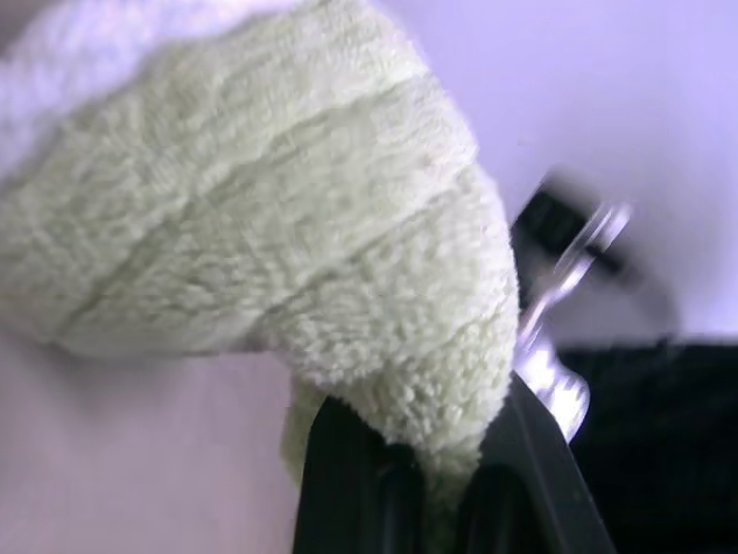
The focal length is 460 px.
what depth is the terry cloth at x=265, y=230 at
Use centimetres. Roughly is fine. Spell it out.
six centimetres
What is the depth value of the surface at x=331, y=419? Use centimetres. Roughly is fine. Spell it out.
six centimetres
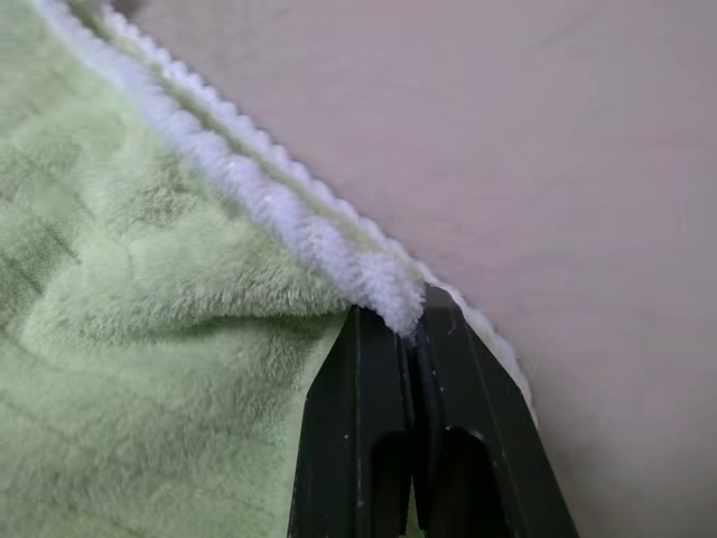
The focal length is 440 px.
what depth is the white edging at x=387, y=294 at
Use centimetres. Roughly is fine. Spell it out.
seven centimetres
What is the depth value of the surface at x=539, y=325? Use centimetres. Roughly is fine. Spell it out.
eleven centimetres
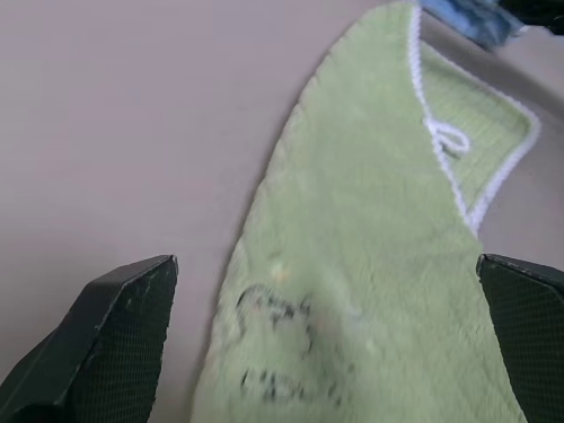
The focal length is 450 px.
what depth is the dark printed motif at x=285, y=346 at
Use centimetres. Roughly is fine. Spell it out.
sixteen centimetres
What is the depth value of the surface at x=460, y=280? Use centimetres. Roughly is fine. Spell it out.
twenty-three centimetres
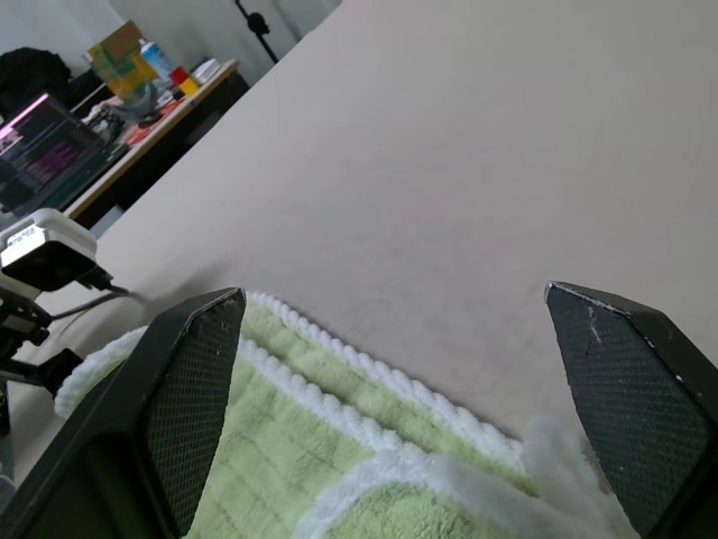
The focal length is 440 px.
what depth is the towel at x=337, y=471 at
Use centimetres. Roughly is fine. Spell it out.
sixteen centimetres
What is the depth value of the surface at x=149, y=426? Use centimetres. Roughly is fine. Spell it out.
six centimetres
